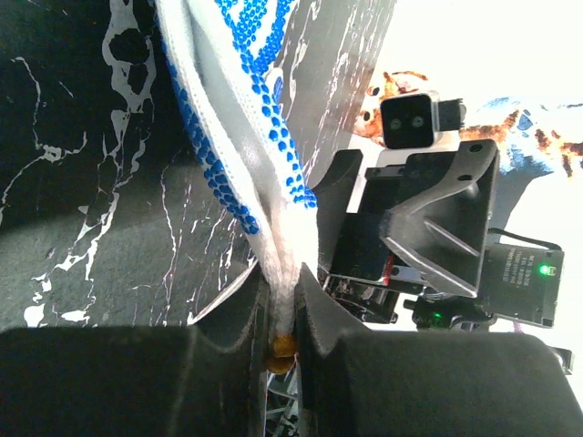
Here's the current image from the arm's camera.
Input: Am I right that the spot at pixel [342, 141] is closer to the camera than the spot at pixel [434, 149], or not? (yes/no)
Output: no
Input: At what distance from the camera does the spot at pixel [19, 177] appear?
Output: about 10.0cm
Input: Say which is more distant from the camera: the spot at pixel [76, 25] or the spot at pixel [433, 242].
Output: the spot at pixel [433, 242]
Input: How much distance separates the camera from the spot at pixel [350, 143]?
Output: about 72.4cm
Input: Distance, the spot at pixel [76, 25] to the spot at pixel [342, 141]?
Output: about 52.6cm
